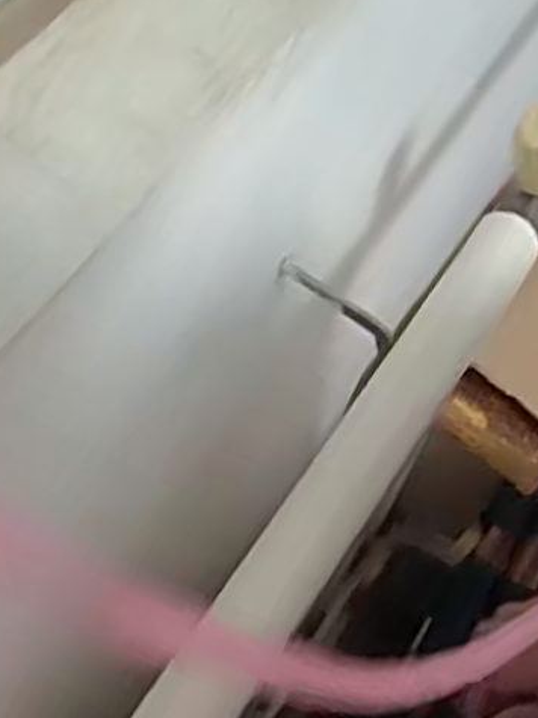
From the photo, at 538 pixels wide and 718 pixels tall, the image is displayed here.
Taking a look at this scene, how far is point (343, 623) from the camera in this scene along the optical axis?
1146 mm

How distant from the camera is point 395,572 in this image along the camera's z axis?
1106mm

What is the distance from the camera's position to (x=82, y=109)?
405mm

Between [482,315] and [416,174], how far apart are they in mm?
239

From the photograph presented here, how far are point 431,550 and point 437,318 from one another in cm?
53.8

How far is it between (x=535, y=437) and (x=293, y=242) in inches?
17.67

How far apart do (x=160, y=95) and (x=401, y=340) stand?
0.700 feet

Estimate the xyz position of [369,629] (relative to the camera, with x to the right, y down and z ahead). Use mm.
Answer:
(111, 294, 1103)

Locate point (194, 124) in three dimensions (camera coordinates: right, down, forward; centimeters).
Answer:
(-3.0, -9.6, 41.5)

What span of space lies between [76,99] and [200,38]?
59 mm

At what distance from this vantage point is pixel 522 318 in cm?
98.3

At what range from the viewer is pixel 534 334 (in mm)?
982

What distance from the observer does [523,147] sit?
0.55 m

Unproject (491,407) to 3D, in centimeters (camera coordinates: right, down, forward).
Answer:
(20.7, 4.4, 92.2)

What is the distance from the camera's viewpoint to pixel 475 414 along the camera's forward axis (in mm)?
923

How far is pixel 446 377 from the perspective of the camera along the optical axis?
56.2cm

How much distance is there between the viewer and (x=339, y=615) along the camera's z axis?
1.15m

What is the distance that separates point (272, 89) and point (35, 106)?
4.00 inches
